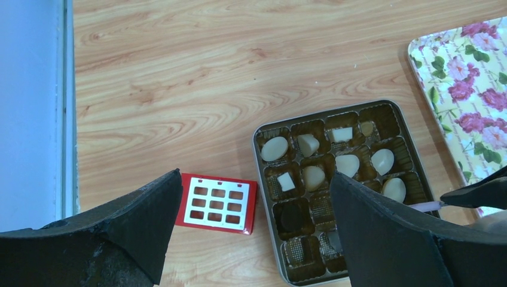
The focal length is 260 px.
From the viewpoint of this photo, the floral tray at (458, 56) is 37.6 centimetres away.
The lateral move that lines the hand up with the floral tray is 29.6 centimetres to the right.
